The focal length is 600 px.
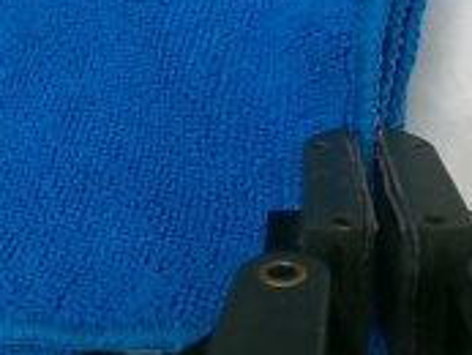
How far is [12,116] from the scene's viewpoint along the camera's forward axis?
149mm

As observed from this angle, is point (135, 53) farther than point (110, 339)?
Yes

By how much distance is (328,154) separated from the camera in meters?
0.090

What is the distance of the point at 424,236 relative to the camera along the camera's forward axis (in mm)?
70

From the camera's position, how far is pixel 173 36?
142 mm

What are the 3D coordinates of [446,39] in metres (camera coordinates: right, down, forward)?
(0.048, -0.031, 0.129)

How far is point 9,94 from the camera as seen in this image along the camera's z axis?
15.4 centimetres

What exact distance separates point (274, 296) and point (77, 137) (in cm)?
8.3

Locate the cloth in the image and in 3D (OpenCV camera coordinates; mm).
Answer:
(148, 86), at (-19, -21, 137)

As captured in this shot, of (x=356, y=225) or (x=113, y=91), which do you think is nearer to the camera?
(x=356, y=225)

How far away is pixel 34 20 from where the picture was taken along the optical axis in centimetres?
16.6

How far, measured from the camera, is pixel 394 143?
9.2 centimetres

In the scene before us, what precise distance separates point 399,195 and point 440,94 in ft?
0.182

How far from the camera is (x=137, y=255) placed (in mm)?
112

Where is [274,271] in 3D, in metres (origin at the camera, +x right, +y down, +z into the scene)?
(0.005, 0.011, 0.071)

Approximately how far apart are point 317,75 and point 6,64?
0.286 ft

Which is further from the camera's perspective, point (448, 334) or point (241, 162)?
point (241, 162)

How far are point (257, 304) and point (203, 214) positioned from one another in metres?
0.047
